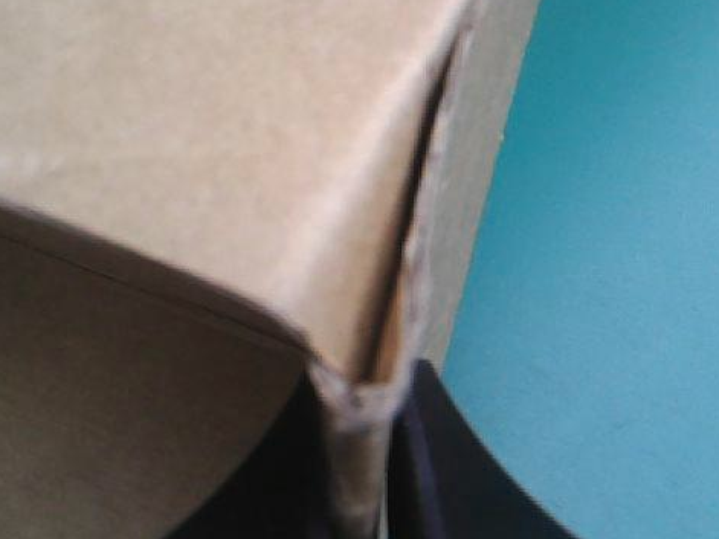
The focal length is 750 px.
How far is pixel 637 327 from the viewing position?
10.33 inches

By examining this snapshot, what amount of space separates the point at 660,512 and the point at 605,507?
1.6cm

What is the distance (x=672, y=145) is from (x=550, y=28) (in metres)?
0.075

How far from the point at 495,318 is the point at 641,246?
61 millimetres

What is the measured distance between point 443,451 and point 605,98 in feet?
0.820

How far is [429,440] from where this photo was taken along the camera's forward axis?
9.4cm

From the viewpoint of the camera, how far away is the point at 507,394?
9.98 inches

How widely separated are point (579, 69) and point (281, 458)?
267mm

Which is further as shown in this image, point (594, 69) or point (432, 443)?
point (594, 69)

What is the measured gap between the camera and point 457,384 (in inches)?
10.13

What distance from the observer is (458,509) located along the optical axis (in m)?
0.079

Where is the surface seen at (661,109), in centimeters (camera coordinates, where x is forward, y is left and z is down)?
(30.1, -12.2, -6.5)

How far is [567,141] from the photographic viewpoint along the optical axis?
0.976 feet

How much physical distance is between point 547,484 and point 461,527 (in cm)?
17.8

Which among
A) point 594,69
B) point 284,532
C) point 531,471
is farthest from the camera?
point 594,69

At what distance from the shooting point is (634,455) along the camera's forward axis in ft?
0.802

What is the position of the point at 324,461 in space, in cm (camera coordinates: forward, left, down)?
(9.0, 0.4, 2.2)

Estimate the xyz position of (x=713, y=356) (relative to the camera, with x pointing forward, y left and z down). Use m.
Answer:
(0.257, -0.119, 0.029)

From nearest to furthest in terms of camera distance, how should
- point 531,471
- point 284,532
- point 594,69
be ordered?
point 284,532 < point 531,471 < point 594,69

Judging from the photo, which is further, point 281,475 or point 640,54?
point 640,54

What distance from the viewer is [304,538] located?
7.4 cm

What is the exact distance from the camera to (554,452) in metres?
0.245

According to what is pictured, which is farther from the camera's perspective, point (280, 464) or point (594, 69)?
point (594, 69)
